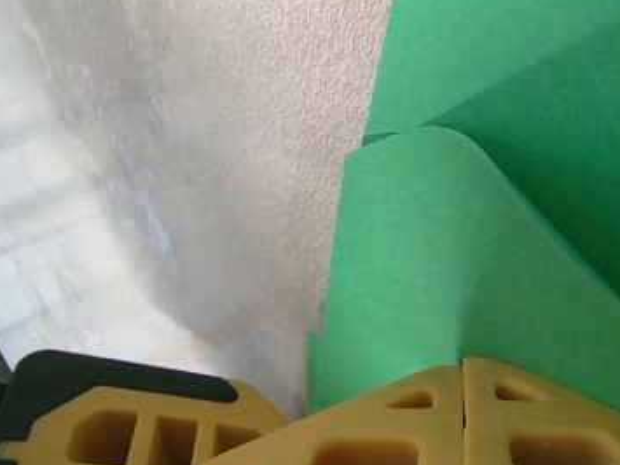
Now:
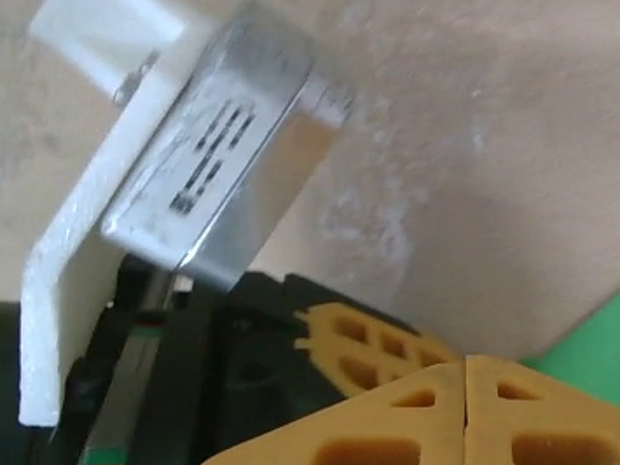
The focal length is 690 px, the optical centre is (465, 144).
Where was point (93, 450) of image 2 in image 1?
moved
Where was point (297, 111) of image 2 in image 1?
moved
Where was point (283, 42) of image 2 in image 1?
moved
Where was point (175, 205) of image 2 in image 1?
moved
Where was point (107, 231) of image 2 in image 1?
moved
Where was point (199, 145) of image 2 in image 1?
moved
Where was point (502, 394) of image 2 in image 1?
on the gripper
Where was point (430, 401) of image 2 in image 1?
on the gripper
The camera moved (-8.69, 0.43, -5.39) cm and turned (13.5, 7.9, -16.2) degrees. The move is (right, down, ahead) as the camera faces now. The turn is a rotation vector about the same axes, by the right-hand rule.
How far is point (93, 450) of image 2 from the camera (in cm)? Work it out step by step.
Same point in image 1: it moved, so can't triangulate
Depth by eye ≈ 10.6 cm
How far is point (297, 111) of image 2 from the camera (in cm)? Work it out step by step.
Same point in image 1: it moved, so can't triangulate
Depth by eye ≈ 11.2 cm
